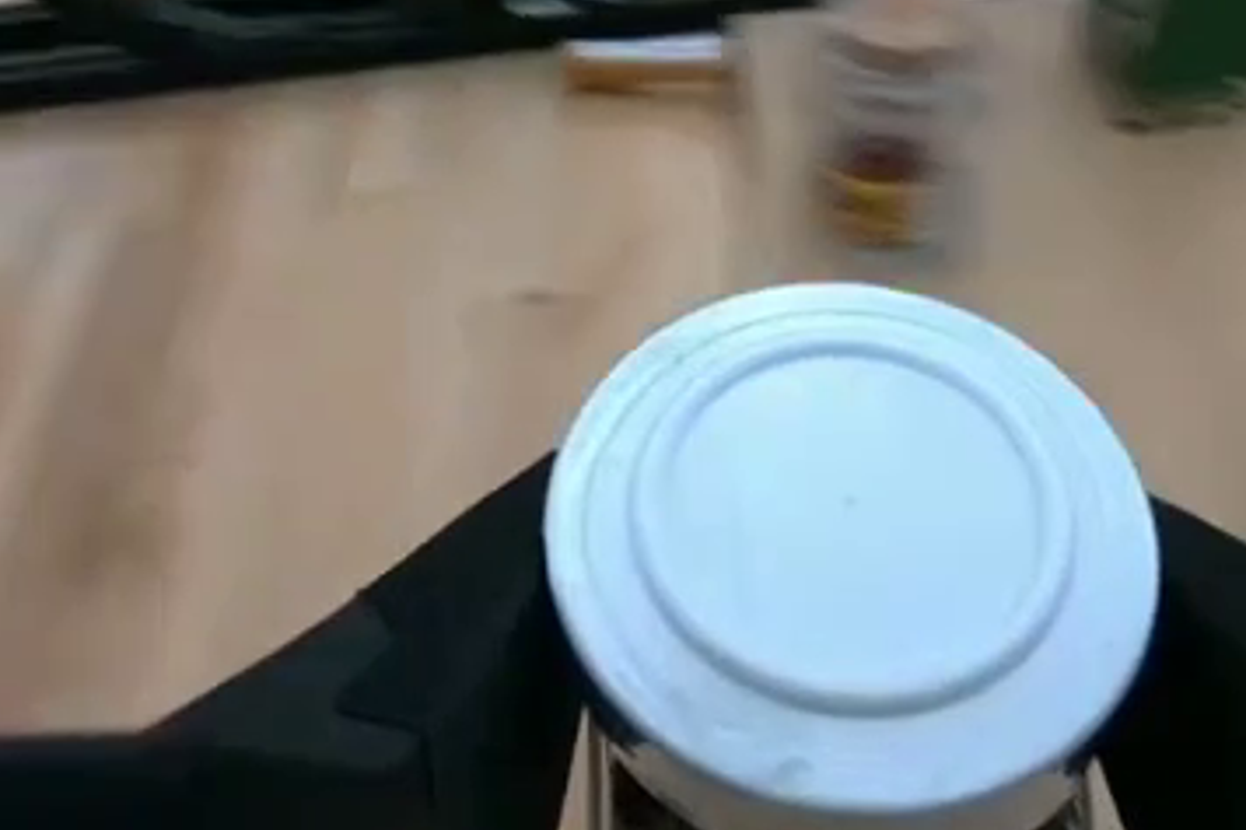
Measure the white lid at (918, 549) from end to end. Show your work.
Physical size: about 4.3 cm
Endpoints: (547, 549), (1153, 549)
Size in pixels = 1153 - 547 = 606 px
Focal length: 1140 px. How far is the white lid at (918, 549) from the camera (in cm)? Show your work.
Distance = focal length * physical size / size in pixels = 1140 * 4.3 / 606 = 8.1 cm
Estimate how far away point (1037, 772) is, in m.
0.072
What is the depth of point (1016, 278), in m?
0.264
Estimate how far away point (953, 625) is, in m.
0.076
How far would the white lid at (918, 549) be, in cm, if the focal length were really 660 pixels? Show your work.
Distance = focal length * physical size / size in pixels = 660 * 4.3 / 606 = 4.7 cm
